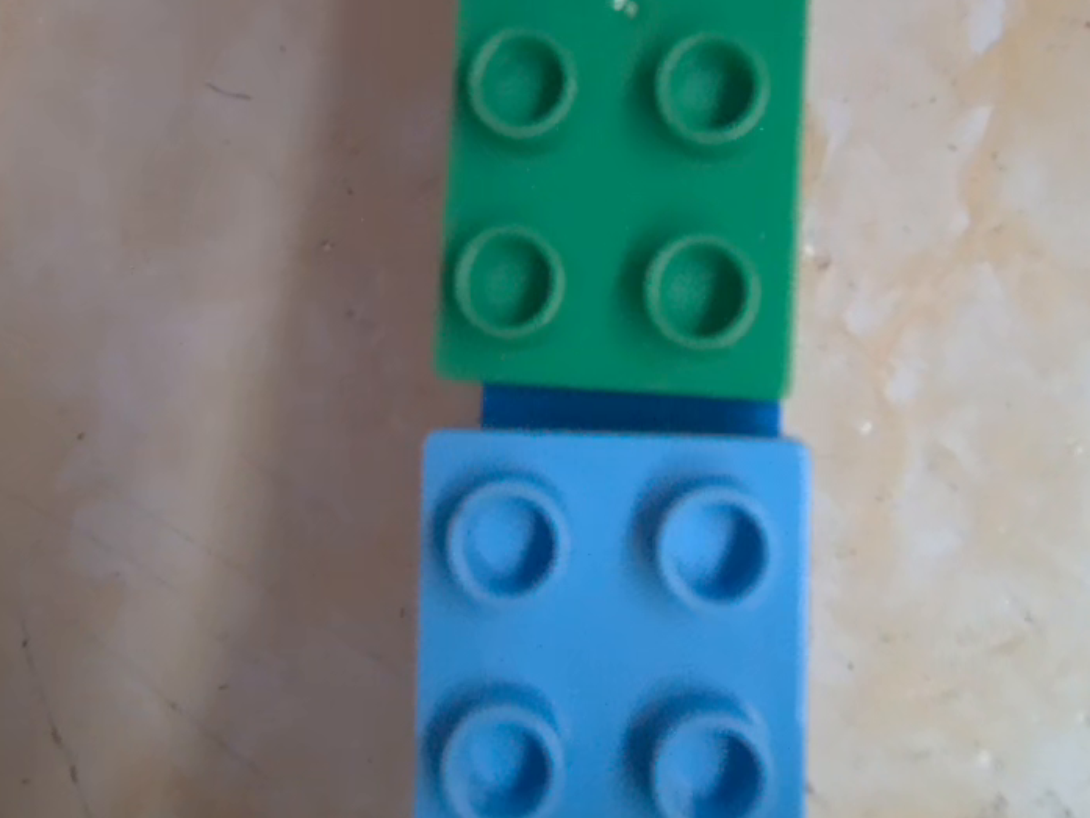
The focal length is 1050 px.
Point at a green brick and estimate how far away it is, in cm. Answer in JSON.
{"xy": [621, 132], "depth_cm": 8.5}
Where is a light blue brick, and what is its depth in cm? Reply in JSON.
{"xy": [609, 667], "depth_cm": 7.9}
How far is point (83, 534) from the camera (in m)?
0.177
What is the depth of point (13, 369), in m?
0.182
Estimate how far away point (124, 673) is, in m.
0.172
